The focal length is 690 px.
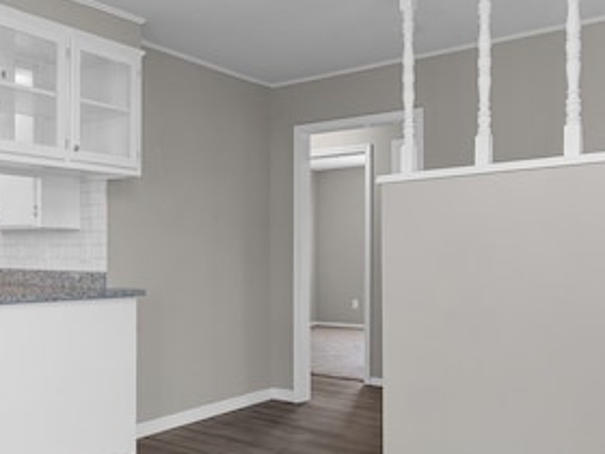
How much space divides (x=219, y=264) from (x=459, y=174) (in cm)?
225

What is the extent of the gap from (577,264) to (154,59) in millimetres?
2938

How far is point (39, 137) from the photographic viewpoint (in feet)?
11.3

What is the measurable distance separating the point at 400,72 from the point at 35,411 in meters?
3.41

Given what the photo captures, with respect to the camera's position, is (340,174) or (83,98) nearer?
(83,98)

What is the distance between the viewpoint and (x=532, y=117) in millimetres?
4610

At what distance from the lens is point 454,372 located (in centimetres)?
339

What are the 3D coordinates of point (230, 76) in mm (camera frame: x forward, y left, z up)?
(5313, 578, 1156)

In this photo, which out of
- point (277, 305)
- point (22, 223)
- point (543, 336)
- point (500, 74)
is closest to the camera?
point (543, 336)

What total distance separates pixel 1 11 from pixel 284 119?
2.80 metres

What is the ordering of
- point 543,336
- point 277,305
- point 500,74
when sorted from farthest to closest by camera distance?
point 277,305
point 500,74
point 543,336

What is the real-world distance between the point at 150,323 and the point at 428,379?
1929 mm

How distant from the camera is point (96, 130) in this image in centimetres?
385

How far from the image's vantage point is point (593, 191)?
310cm

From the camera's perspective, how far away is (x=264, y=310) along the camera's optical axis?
221 inches

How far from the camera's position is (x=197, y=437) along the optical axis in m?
4.36

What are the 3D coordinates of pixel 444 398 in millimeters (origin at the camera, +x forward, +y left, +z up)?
(3417, -672, -840)

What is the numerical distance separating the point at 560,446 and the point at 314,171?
825 cm

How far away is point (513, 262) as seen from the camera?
128 inches

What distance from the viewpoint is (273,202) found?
5.71 meters

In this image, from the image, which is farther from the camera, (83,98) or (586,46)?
(586,46)

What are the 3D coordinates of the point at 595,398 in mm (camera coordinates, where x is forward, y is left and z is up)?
(3065, -1224, -735)
